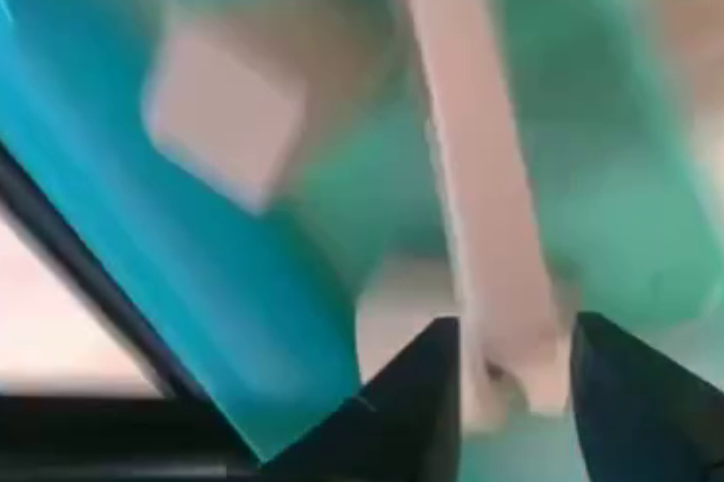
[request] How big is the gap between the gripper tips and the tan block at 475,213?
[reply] About 2.4cm.
